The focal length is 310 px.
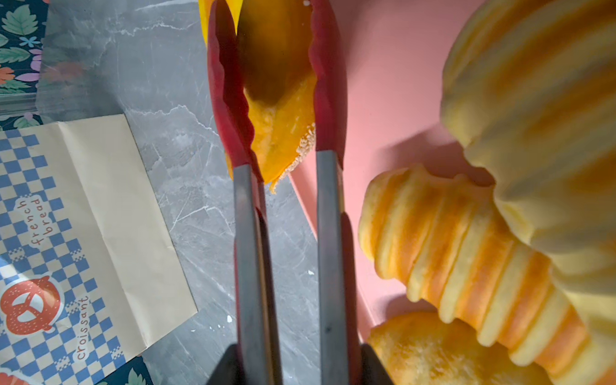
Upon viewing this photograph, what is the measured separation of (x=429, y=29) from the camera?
0.501 feet

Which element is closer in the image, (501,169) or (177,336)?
(501,169)

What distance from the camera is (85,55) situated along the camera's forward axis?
0.43 meters

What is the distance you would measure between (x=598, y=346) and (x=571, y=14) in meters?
0.10

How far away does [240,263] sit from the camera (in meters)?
0.09

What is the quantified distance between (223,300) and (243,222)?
1.072 ft

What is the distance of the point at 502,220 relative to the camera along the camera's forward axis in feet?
0.43

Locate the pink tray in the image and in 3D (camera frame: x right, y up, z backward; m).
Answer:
(408, 38), at (0.052, 0.075, -0.160)

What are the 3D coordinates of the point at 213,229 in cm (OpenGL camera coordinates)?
(-10.7, -3.9, -34.6)

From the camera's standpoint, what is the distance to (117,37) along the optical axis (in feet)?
1.18

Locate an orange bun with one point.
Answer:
(276, 60)

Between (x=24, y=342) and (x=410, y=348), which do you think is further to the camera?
(x=24, y=342)

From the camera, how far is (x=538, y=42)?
9.3cm

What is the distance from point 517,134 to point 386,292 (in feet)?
0.47

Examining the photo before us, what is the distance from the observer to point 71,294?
331mm

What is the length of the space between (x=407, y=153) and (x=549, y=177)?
89 mm

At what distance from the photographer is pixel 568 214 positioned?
0.09 m

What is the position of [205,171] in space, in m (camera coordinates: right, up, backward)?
(-0.108, 0.022, -0.321)

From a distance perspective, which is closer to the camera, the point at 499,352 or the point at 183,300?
the point at 499,352
